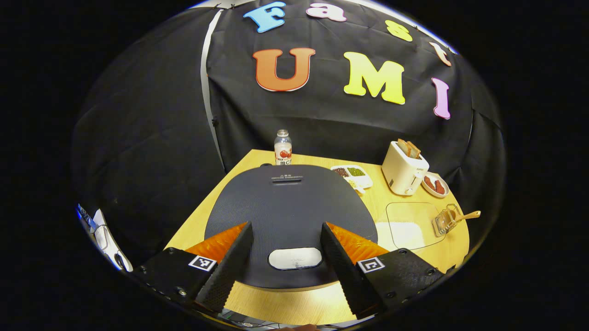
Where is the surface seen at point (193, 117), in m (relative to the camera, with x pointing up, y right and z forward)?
(0.298, -0.524, 0.599)

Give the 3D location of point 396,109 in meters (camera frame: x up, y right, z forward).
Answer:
(0.332, 0.516, 0.548)

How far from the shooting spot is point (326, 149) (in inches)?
29.75

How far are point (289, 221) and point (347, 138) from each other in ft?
2.115

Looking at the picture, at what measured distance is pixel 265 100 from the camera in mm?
645

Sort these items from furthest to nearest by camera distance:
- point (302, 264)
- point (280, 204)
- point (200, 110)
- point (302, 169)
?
1. point (200, 110)
2. point (302, 169)
3. point (280, 204)
4. point (302, 264)

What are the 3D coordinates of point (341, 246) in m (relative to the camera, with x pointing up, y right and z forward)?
(-0.071, 0.038, 0.097)

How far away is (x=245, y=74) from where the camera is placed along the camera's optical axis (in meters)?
0.567

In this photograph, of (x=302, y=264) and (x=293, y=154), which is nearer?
(x=302, y=264)

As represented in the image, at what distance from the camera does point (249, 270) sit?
0.108 metres

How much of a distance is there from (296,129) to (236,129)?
33.5 cm

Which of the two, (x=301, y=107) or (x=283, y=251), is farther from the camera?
(x=301, y=107)

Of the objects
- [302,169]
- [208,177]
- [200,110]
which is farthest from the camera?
[208,177]

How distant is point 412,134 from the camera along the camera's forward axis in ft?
1.921

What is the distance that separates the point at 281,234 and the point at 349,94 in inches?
27.17

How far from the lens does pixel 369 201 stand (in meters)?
0.445

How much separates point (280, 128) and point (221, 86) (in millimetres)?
425

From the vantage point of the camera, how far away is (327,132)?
0.700 metres

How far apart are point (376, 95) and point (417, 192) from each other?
0.540 metres

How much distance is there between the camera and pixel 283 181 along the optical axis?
25.0cm

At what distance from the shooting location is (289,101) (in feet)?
2.094

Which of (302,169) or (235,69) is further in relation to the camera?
(235,69)

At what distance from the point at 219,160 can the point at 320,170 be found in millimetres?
765
